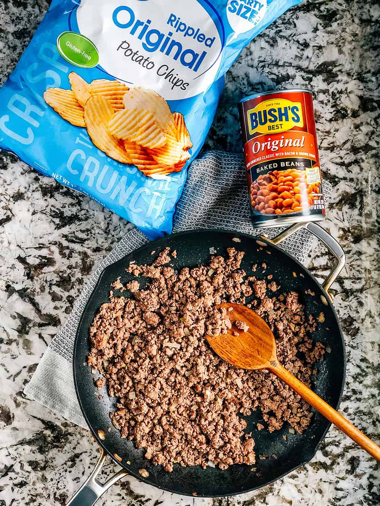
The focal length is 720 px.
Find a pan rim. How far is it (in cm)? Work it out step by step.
Location: (157, 242)
Opposite edges: (208, 497), (210, 230)
Apparent span = √((210 − 208)² + (497 − 230)²) = 267 px
Physical span ≈ 31.2 cm
Depth = focal length × physical span / apparent span = 720 × 31.2 / 267 = 84.1 cm
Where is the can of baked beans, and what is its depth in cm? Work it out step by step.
Location: (281, 157)
Opposite edges: (274, 91), (289, 223)
Apparent span = √((289 − 274)² + (223 − 91)²) = 133 px
Physical span ≈ 14.7 cm
Depth = focal length × physical span / apparent span = 720 × 14.7 / 133 = 79.6 cm
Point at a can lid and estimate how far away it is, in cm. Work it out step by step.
Location: (274, 92)
Opposite edges: (238, 100), (309, 89)
Apparent span = √((309 − 238)² + (100 − 89)²) = 72 px
Physical span ≈ 7.9 cm
Depth = focal length × physical span / apparent span = 720 × 7.9 / 72 = 79.0 cm
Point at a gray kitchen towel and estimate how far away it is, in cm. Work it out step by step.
Location: (191, 211)
Opposite edges: (27, 394), (245, 181)
Apparent span = √((245 − 27)² + (394 − 181)²) = 305 px
Physical span ≈ 37.5 cm
Depth = focal length × physical span / apparent span = 720 × 37.5 / 305 = 88.5 cm
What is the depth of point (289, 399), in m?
0.876
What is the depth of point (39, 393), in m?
0.890
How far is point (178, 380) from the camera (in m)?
0.873
